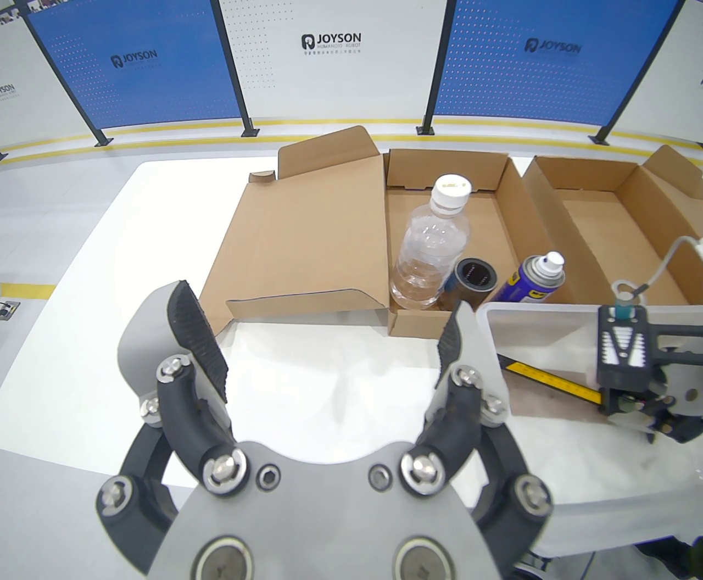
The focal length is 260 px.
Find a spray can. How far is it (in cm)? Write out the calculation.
Location: (538, 277)
Edge pixels: (517, 269), (546, 298)
Size in pixels = sqrt((546 - 517)**2 + (298 - 269)**2) = 41 px
True size ~ 4.4 cm
Depth = focal length * true size / size in pixels = 260 * 4.4 / 41 = 27.9 cm
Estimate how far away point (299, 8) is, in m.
1.54
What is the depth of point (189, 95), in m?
2.03
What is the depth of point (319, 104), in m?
2.04
